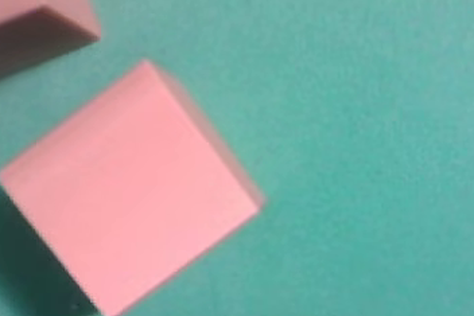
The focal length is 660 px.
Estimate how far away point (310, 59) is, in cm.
13.3
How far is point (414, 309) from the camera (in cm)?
14.0
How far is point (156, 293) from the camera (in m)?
0.14
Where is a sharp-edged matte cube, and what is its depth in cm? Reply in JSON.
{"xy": [131, 188], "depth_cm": 10.7}
